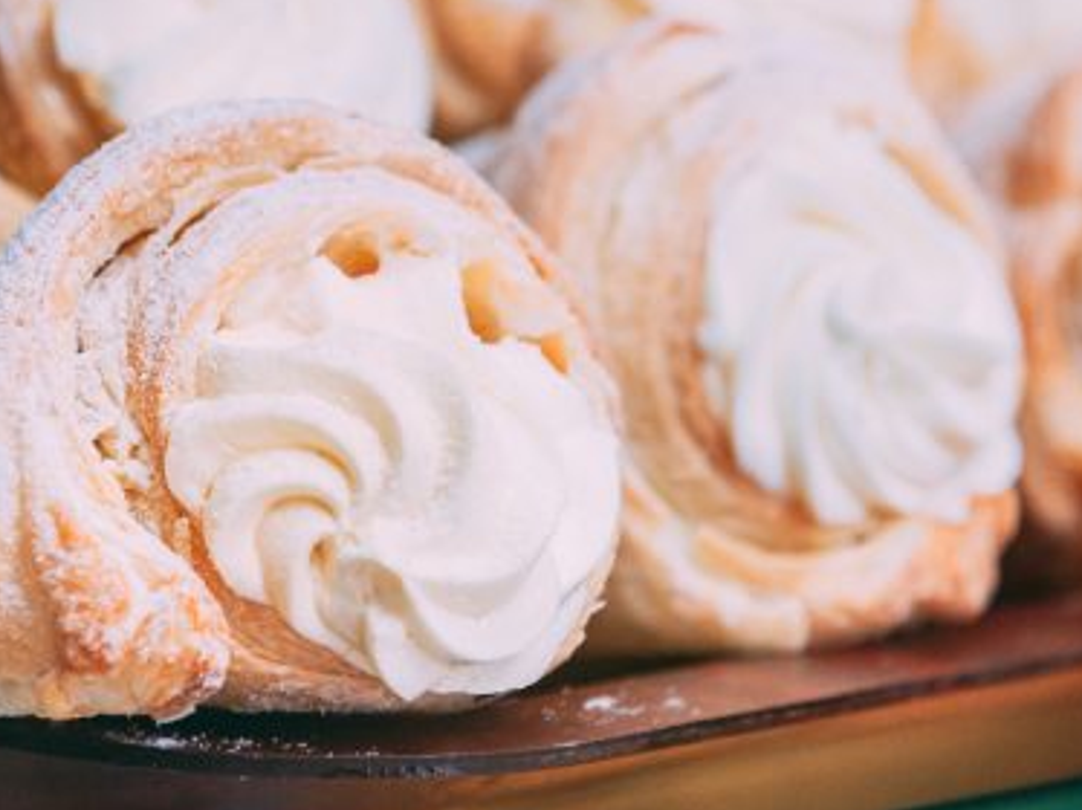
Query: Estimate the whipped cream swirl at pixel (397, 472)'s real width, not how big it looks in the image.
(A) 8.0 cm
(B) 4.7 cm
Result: B
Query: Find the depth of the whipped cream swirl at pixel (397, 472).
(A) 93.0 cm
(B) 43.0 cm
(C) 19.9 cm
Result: B
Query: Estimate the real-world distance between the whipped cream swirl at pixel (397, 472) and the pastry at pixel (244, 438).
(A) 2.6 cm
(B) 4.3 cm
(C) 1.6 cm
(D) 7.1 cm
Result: C
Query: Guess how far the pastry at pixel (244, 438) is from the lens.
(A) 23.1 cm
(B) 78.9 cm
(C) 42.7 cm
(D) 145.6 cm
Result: C
